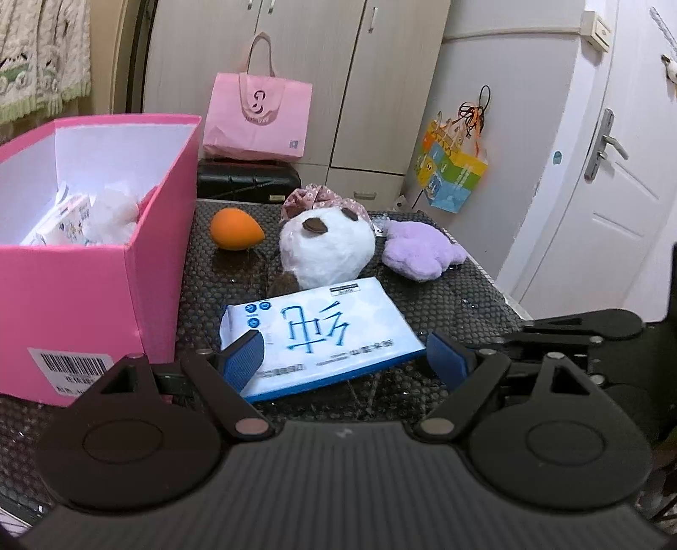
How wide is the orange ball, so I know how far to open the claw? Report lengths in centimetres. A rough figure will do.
4
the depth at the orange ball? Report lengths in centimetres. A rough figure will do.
27
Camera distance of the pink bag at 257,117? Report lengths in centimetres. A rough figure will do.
86
